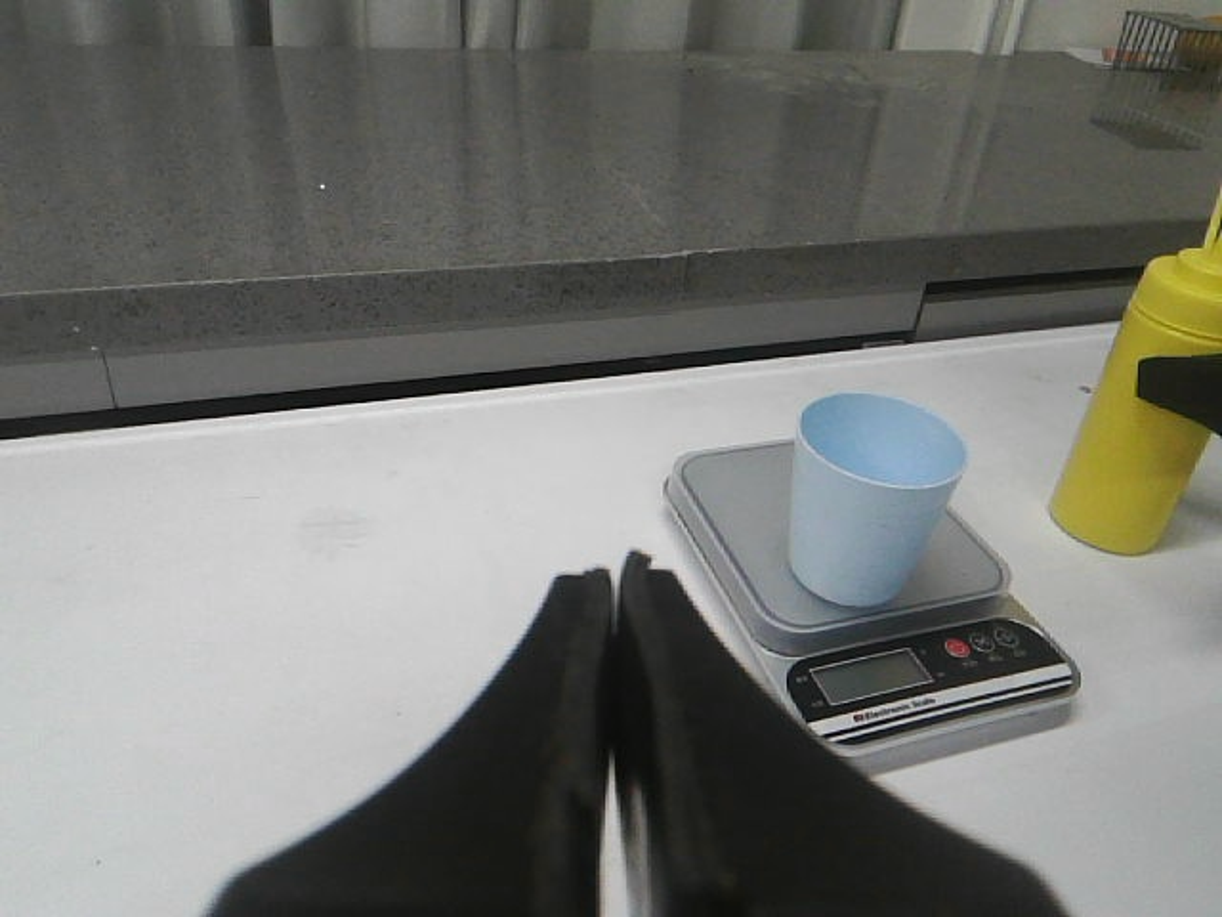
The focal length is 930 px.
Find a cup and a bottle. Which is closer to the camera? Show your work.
Cup: pixel (881, 463), depth: about 46.5 cm
Bottle: pixel (1131, 463), depth: about 52.6 cm
Depths: 46.5 < 52.6
Answer: cup
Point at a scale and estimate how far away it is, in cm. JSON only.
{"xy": [944, 669], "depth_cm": 44.4}
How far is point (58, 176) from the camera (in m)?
0.687
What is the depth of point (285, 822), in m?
0.379
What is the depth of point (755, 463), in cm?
54.9
